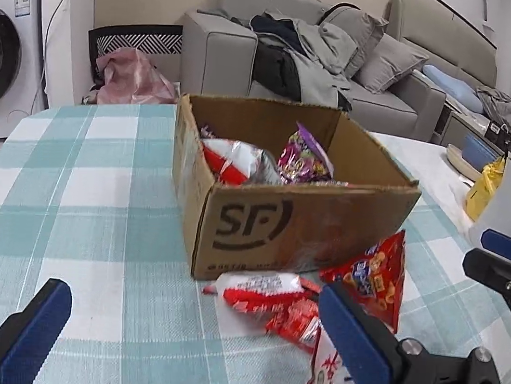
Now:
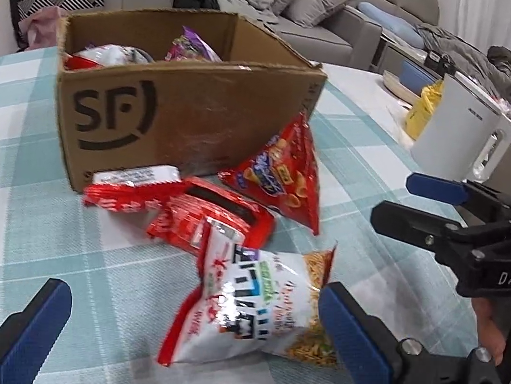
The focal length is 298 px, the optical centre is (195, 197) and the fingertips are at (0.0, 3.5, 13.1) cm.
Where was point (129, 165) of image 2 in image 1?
[251, 263]
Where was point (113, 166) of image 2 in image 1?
[237, 264]
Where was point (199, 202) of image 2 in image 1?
[311, 305]
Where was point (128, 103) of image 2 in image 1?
[267, 217]
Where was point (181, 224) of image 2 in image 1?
[294, 323]
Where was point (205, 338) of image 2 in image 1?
out of view
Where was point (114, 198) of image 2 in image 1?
[247, 301]
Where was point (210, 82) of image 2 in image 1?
[334, 203]
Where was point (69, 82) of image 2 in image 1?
[221, 195]
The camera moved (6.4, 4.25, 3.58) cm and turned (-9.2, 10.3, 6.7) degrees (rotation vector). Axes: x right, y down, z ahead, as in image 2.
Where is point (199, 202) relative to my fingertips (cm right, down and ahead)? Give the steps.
Same point in image 1: (311, 305)
Lens distortion: too large to triangulate
Depth by eye ≈ 23.1 cm
Right of the camera = (x − centre x) × depth / focal length = (199 − 195) × 23.1 / 298 = 0.3 cm
Down from the camera = (y − centre y) × depth / focal length = (202 − 197) × 23.1 / 298 = 0.4 cm
From the fingertips = (right, down, depth) − fingertips = (0.3, 0.4, 23.1) − (0.0, 3.5, 13.1) = (0.3, -3.1, 10.0) cm
Between the fingers? no
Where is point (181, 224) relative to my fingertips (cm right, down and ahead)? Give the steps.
Same point in image 1: (294, 323)
Lens distortion: too large to triangulate
Depth by eye ≈ 22.9 cm
Right of the camera = (x − centre x) × depth / focal length = (181 − 195) × 22.9 / 298 = -1.1 cm
Down from the camera = (y − centre y) × depth / focal length = (224 − 197) × 22.9 / 298 = 2.1 cm
From the fingertips = (right, down, depth) − fingertips = (-1.1, 2.1, 22.9) − (0.0, 3.5, 13.1) = (-1.1, -1.4, 9.8) cm
Between the fingers? no
